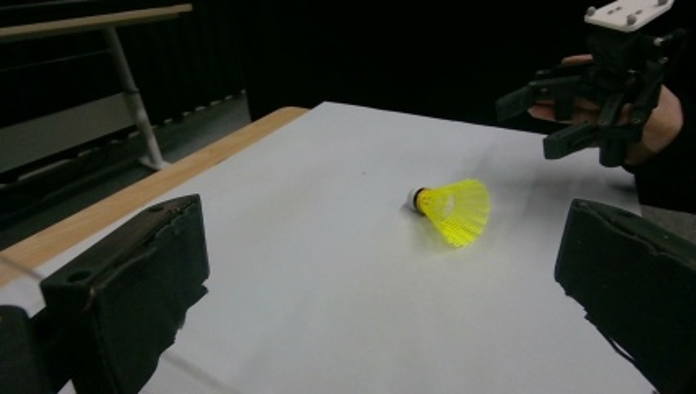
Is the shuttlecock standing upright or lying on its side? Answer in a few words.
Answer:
Lying on its side
Which sits closer to the camera, the shuttlecock @ (455, 210) or pixel (439, 96), in this frame?
Answer:
shuttlecock @ (455, 210)
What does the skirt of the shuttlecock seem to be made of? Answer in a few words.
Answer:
Plastic mesh
I want to know how far pixel (130, 281) is from the shuttlecock @ (455, 210). Report lengths in inches. Leave out the unit.
Answer:
13.0
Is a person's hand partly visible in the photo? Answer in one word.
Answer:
Yes
